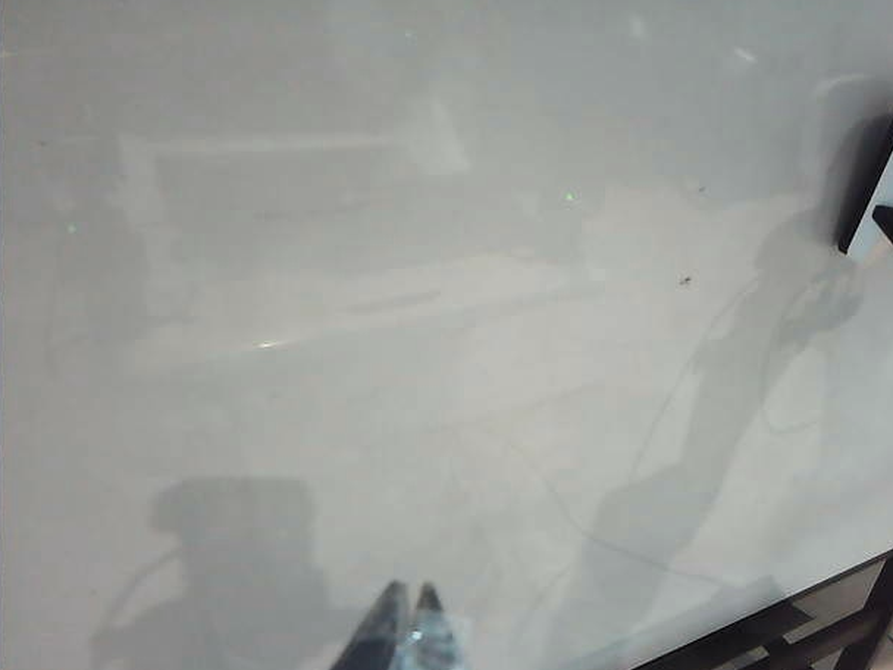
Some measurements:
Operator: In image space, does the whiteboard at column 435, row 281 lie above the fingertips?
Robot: Yes.
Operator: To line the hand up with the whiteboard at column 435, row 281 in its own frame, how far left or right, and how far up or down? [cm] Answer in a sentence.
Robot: Aligning the claw with the whiteboard at column 435, row 281 in the gripper's own frame takes 1.7 cm left and 7.7 cm down.
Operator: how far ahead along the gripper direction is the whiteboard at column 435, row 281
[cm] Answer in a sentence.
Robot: Counting only the direction the gripper points, the whiteboard at column 435, row 281 is ahead of the jaw tips by 28.8 cm.
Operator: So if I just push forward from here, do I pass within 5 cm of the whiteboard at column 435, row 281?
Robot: No.
